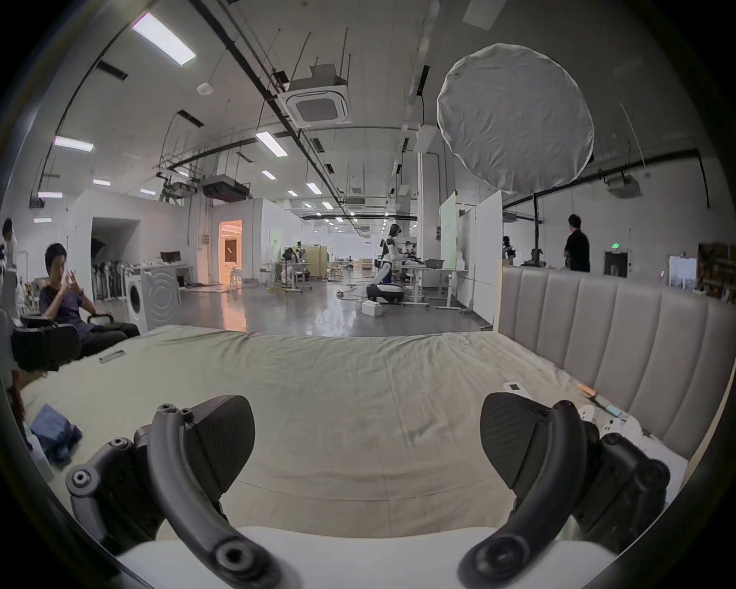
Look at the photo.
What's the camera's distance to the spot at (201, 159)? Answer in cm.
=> Close to 496.4cm.
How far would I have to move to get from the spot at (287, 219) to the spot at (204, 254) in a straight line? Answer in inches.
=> I'd say 128.4in.
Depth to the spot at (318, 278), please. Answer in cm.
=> Around 700.9cm.
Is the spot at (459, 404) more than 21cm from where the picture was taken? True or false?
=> true
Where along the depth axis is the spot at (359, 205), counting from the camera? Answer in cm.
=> That's 728.0cm.
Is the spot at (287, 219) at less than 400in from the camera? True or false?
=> true
